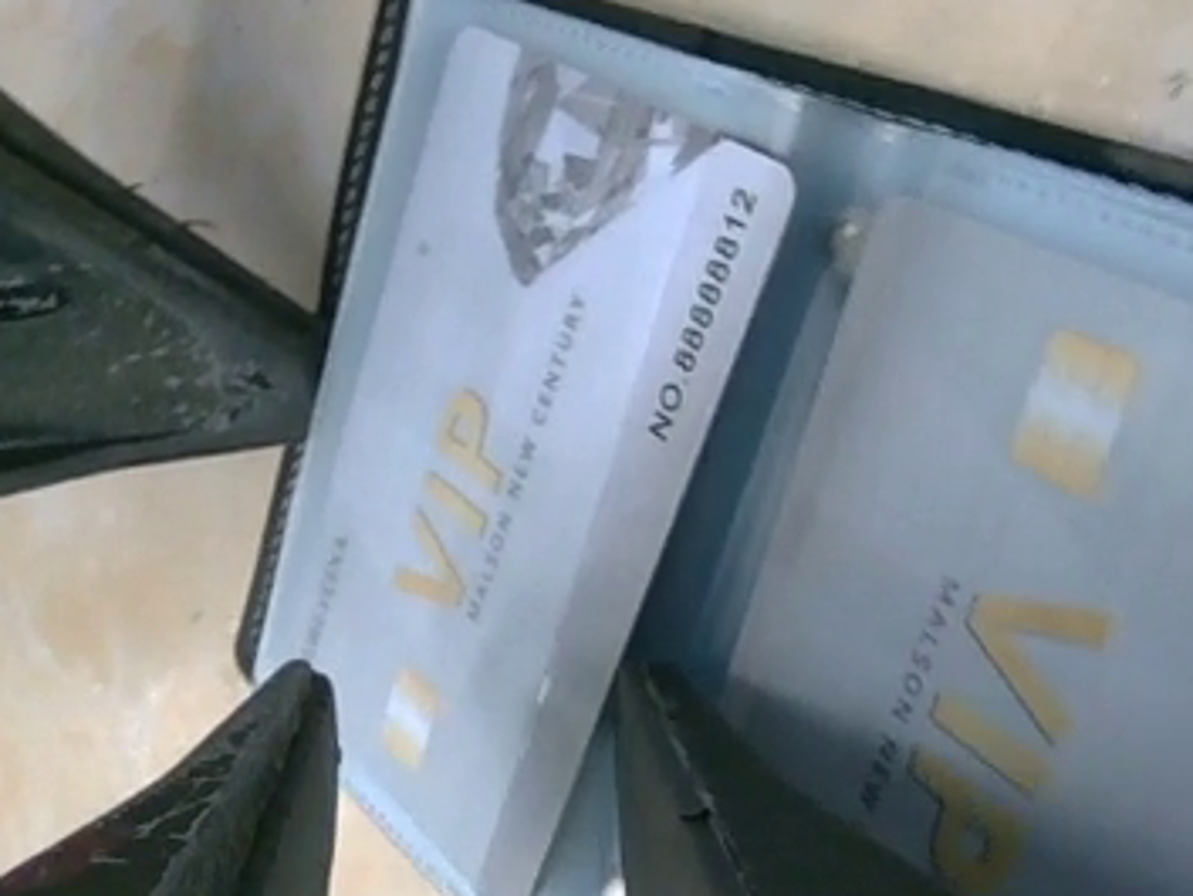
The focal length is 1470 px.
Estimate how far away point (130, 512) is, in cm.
24.5
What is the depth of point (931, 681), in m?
0.122
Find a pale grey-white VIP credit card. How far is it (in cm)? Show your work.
Pixel: (542, 448)
Endpoints: (402, 840), (625, 92)
Size in the image = √((625 − 402)² + (840 − 92)²) = 781 px
True size ≈ 8.8 cm
Distance from the camera = focal length × true size / size in the image = 1470 × 8.8 / 781 = 16.6 cm
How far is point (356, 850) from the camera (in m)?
0.199
